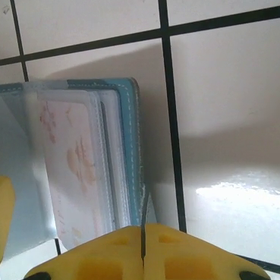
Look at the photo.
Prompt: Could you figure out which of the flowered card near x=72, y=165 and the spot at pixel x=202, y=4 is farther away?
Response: The flowered card near x=72, y=165

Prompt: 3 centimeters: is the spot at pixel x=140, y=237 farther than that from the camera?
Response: Yes

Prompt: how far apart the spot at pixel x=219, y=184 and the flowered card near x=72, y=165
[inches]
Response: Roughly 2.8 inches

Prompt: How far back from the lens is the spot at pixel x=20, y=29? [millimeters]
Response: Roughly 175 millimeters

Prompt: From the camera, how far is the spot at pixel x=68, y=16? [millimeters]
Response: Roughly 151 millimeters

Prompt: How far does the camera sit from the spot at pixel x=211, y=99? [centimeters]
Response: Roughly 12.1 centimeters

